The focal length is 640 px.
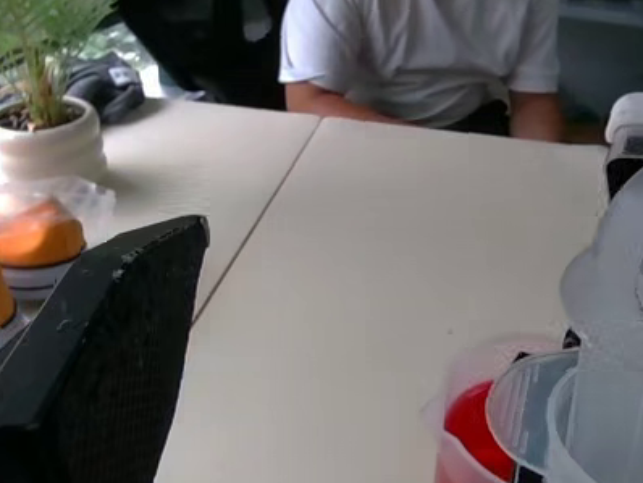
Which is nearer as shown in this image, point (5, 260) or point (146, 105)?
point (5, 260)

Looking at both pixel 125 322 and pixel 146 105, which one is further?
pixel 146 105

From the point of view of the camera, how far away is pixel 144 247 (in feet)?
0.268

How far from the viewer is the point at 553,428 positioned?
0.551ft

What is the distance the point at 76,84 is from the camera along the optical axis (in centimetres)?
70.3

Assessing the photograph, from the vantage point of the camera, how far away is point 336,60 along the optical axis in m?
0.965

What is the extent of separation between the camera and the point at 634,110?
0.189 metres

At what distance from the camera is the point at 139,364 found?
0.077 m

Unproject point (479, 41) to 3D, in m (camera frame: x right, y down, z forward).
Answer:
(0.257, -0.327, 1.003)

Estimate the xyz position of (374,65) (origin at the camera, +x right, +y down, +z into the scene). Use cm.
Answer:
(8.5, -28.5, 100.9)

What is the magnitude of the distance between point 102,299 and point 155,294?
0.038 feet

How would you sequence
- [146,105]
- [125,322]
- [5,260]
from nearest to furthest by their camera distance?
[125,322]
[5,260]
[146,105]

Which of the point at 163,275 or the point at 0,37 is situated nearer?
the point at 163,275

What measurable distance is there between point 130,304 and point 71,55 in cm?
54.1

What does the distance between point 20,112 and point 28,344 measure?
0.583m

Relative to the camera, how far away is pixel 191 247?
0.100 m

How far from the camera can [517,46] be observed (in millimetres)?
1021

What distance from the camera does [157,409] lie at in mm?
82

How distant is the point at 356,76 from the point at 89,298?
38.88 inches

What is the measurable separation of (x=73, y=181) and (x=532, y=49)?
838mm

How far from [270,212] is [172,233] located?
496mm

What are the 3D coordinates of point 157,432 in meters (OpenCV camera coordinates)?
(-0.020, 0.023, 0.082)

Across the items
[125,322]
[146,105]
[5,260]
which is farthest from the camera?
[146,105]
